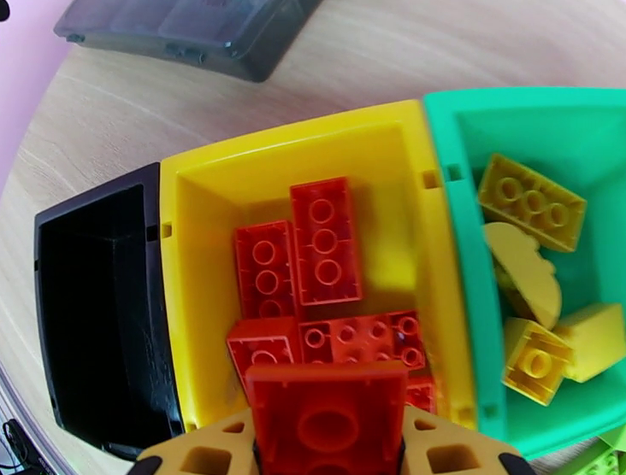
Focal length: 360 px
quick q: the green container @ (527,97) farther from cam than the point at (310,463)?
yes
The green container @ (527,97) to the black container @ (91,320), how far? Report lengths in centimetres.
Estimated: 29.3cm.
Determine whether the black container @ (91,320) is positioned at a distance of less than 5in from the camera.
no
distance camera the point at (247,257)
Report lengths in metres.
The depth is 0.198m.
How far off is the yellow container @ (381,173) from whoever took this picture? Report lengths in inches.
Roughly 7.4in from the viewpoint.
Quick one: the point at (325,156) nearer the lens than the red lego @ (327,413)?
no
